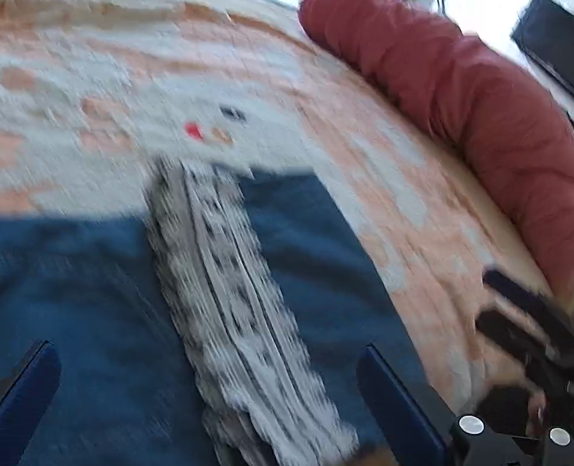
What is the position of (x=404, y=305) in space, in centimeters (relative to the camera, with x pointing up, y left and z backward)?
(-6.3, -10.7, -31.5)

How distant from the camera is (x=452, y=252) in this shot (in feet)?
1.472

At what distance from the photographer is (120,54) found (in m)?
0.401

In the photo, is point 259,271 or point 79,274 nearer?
point 79,274

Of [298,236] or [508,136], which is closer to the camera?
[298,236]

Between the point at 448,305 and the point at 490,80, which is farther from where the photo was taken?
the point at 490,80

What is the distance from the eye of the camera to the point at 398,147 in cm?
63.7

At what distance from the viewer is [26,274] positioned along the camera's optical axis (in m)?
0.145

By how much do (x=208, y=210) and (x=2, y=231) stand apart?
12.1 cm

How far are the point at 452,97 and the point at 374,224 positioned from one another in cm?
55.1

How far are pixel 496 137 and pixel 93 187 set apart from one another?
826mm

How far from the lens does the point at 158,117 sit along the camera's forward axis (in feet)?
1.118

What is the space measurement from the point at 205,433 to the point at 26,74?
0.372 m

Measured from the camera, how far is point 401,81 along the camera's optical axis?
809 mm

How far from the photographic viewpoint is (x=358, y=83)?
820 mm

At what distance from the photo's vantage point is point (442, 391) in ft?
0.914

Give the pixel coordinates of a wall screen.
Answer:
(567, 57)

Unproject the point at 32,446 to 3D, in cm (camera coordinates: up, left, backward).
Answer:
(-7.9, 8.8, -9.3)
